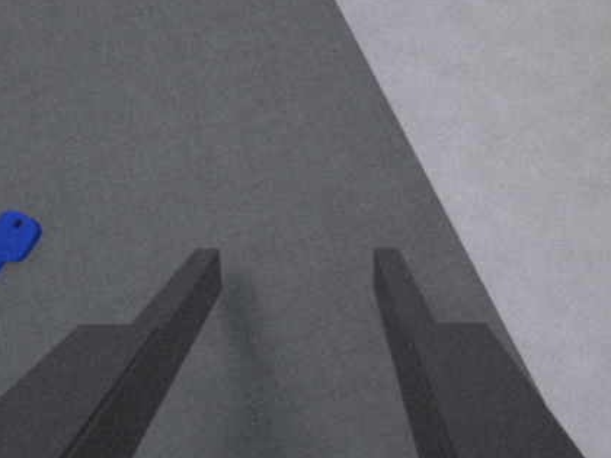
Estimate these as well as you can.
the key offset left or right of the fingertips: Left 0.12 m
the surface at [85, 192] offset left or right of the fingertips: Left 0.10 m
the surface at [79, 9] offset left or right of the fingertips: Left 0.11 m
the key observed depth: 0.17 m
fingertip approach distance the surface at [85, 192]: 0.03 m
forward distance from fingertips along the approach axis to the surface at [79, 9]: 0.08 m
